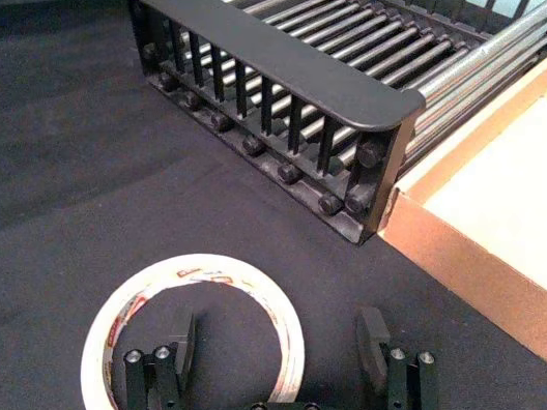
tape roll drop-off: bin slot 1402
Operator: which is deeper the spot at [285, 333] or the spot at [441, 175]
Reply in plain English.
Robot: The farther one is the spot at [441, 175].
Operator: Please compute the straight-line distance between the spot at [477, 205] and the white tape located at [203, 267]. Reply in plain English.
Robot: About 15.9 cm apart.
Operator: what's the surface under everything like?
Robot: It's a flat, dark surface that looks like black cloth.
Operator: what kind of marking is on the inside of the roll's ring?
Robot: red printed lettering
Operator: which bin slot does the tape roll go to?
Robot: slot 1402
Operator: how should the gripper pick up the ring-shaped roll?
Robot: pinch the rim, one finger inside
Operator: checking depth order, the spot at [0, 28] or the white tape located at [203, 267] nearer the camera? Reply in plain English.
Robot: Going with the white tape located at [203, 267].
